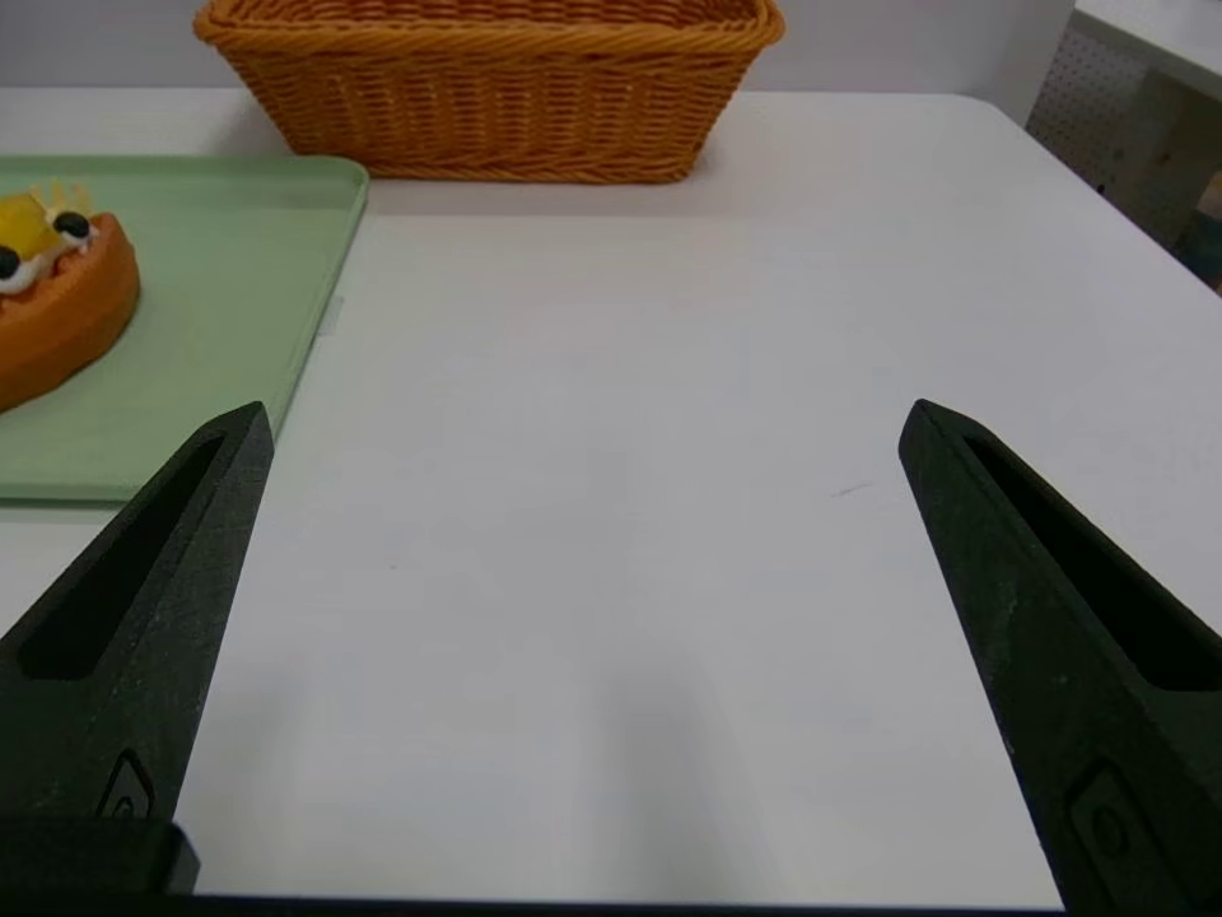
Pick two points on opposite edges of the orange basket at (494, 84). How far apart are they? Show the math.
Physical size ≈ 24.4 cm
Edge pixels: (251, 92), (735, 92)
Size in the image = 735 − 251 = 484 px
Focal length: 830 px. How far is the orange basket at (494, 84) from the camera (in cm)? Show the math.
Depth = focal length × physical size / size in the image = 830 × 24.4 / 484 = 41.8 cm
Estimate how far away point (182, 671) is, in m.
0.088
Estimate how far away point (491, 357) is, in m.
0.336
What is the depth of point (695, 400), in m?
0.313
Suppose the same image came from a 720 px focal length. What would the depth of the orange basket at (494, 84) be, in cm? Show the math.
Depth = focal length × physical size / size in the image = 720 × 24.4 / 484 = 36.3 cm
